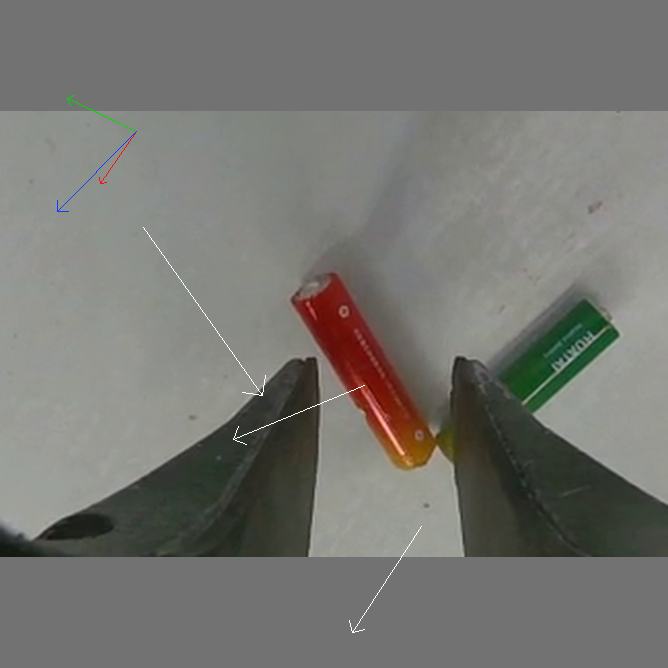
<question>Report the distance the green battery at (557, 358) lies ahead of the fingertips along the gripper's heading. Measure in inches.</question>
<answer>0.3</answer>
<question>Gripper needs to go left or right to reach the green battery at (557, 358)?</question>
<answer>right</answer>
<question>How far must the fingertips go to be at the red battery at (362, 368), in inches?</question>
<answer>0.3</answer>
